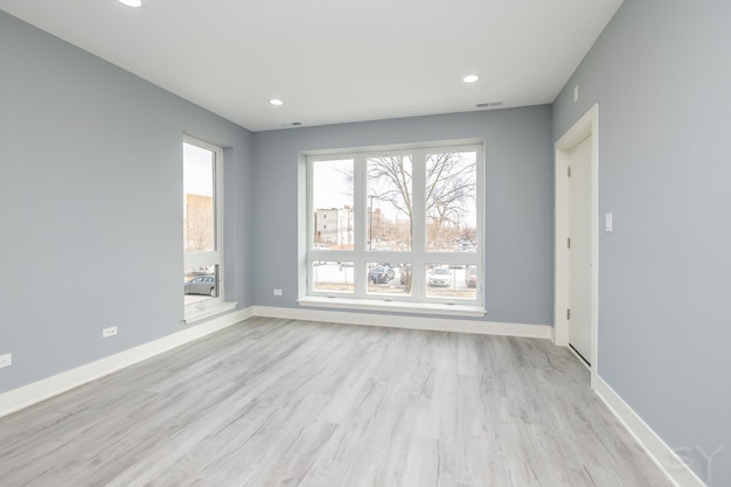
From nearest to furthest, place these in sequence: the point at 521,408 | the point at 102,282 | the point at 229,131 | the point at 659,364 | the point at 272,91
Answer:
the point at 659,364, the point at 521,408, the point at 102,282, the point at 272,91, the point at 229,131

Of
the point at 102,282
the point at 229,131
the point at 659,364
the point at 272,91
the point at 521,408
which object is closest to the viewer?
the point at 659,364

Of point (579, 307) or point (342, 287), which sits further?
point (342, 287)

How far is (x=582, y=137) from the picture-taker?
3.22 m

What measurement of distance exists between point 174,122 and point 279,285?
2.45 m

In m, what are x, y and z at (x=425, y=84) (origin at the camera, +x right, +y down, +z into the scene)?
(0.60, -1.58, 3.41)

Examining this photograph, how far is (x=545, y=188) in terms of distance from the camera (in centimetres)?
400

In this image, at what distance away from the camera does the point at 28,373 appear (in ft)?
7.98

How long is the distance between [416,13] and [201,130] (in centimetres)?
286

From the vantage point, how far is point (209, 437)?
2.04m

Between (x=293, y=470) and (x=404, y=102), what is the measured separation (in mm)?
3560

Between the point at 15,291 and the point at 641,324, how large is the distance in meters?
4.03

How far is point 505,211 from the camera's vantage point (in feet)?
13.6

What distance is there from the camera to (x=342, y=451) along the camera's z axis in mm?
1915

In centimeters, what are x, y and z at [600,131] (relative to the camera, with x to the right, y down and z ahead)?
(173, -82, 253)

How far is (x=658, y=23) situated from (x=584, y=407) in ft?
7.74

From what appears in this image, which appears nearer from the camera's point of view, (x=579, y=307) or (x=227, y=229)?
(x=579, y=307)

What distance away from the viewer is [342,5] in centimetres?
223

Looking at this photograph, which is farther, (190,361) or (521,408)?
(190,361)

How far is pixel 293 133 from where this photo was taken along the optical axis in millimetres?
4873

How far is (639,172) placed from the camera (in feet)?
6.62

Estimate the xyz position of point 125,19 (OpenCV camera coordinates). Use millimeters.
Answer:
(-1660, -1551, 2371)

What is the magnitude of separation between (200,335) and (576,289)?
13.6 ft
